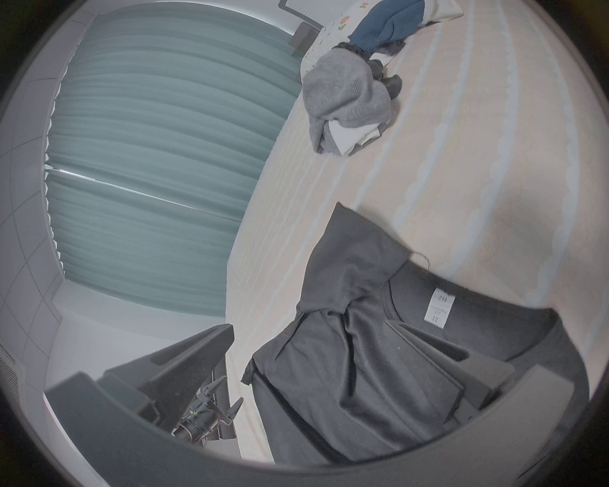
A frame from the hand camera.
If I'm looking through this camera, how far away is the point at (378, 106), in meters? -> 0.174
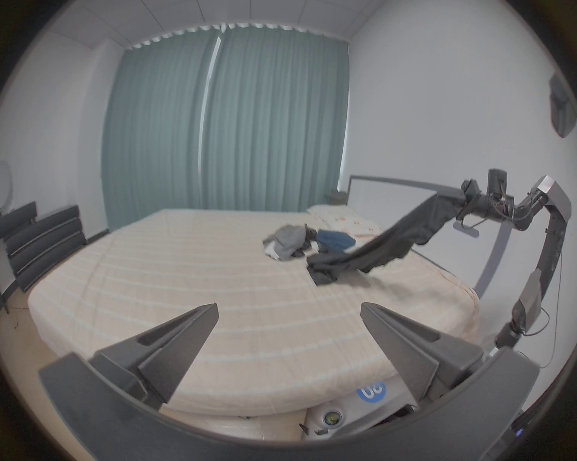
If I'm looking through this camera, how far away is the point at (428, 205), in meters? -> 0.286
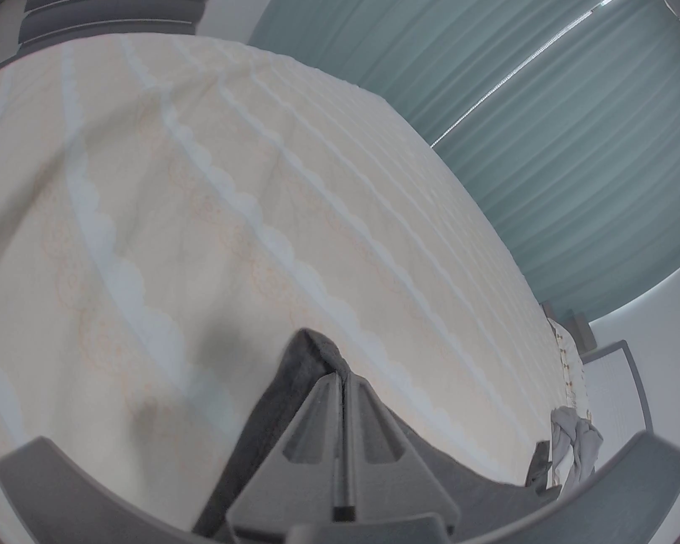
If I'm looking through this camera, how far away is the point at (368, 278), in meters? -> 0.157
